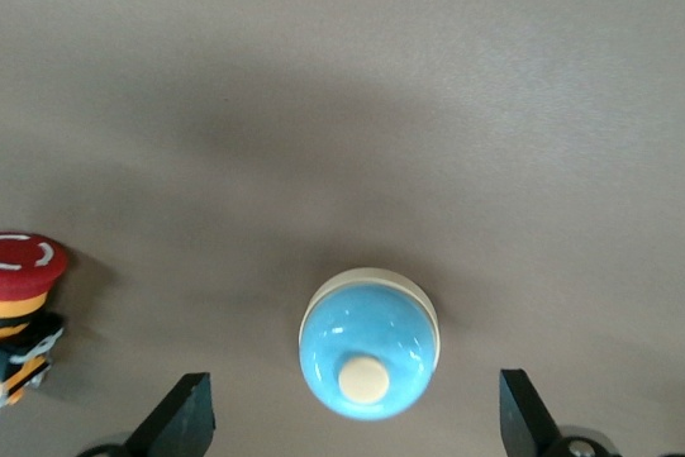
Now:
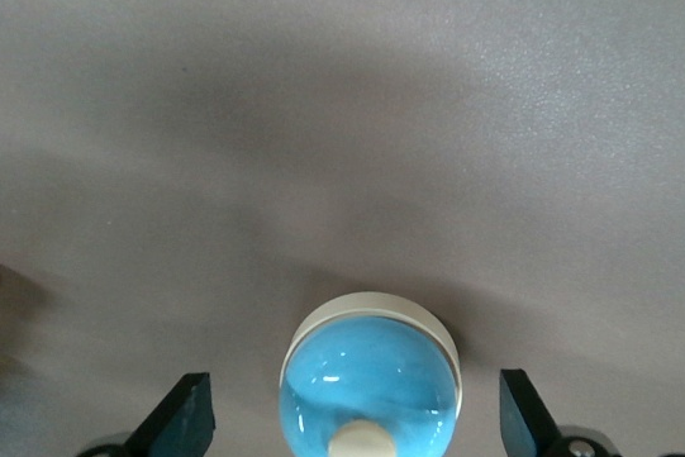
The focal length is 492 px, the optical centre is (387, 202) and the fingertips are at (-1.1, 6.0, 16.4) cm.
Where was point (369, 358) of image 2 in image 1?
[367, 314]
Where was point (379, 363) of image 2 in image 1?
[375, 318]
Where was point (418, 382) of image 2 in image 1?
[405, 333]
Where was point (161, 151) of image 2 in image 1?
[207, 161]
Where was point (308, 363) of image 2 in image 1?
[321, 319]
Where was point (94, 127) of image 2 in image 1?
[156, 143]
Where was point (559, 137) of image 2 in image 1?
[507, 146]
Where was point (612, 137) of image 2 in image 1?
[547, 146]
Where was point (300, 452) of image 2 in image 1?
[317, 387]
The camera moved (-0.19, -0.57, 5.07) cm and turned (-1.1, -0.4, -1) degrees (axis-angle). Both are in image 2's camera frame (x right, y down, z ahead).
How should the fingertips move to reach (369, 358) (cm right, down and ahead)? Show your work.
Same point in image 1: (367, 314)
Lens distortion: small
Corrected for the turn = (367, 314) rotated by (1.1, 0.4, 1) degrees = (369, 304)
Parallax in y = 304 − 358 = -54 px
Pixels from centre = 304 − 202 = 102 px
Depth = (focal length × move down − pixels from centre × move ahead) ÷ parallax = (492 × (-0.57) − 102 × 5.07) ÷ (-54) = (-280.44 − 517.14) ÷ (-54) = -797.58 ÷ (-54) = 14.8 cm
Right of the camera = (x − centre x) × depth ÷ focal length = (369 − 387) × 14.8 ÷ 492 = -0.5 cm
Down from the camera = (y − centre y) × depth ÷ focal length = (358 − 202) × 14.8 ÷ 492 = 4.7 cm
Offset = (right, down, depth) − fingertips = (-0.5, 4.7, 14.8) − (-1.1, 6.0, 16.4) = (0.6, -1.3, -1.6) cm
Between the fingers? maybe
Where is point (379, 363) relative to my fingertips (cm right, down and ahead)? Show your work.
Same point in image 1: (375, 318)
Lens distortion: small
Corrected for the turn = (375, 318) rotated by (1.1, 0.4, 1) degrees = (377, 308)
Parallax in y = 308 − 363 = -55 px
Pixels from centre = 308 − 202 = 106 px
Depth = (focal length × move down − pixels from centre × move ahead) ÷ parallax = (492 × (-0.57) − 106 × 5.07) ÷ (-55) = (-280.44 − 537.42) ÷ (-55) = -817.86 ÷ (-55) = 14.9 cm
Right of the camera = (x − centre x) × depth ÷ focal length = (379 − 387) × 14.9 ÷ 492 = -0.2 cm
Down from the camera = (y − centre y) × depth ÷ focal length = (363 − 202) × 14.9 ÷ 492 = 4.9 cm
Offset = (right, down, depth) − fingertips = (-0.2, 4.9, 14.9) − (-1.1, 6.0, 16.4) = (0.9, -1.1, -1.5) cm
Between the fingers? maybe
